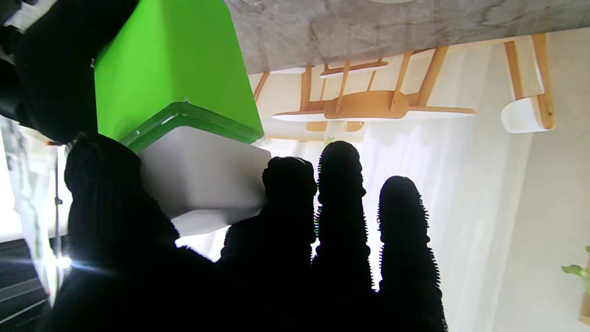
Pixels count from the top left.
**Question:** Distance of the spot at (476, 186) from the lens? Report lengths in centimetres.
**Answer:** 33.3

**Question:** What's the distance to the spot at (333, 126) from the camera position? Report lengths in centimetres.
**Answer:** 51.5

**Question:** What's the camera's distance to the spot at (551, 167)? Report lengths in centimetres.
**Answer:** 29.3

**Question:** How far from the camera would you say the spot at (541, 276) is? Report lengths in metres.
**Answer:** 0.275

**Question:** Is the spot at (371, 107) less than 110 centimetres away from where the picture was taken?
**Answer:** Yes.

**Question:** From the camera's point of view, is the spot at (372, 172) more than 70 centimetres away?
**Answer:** No.

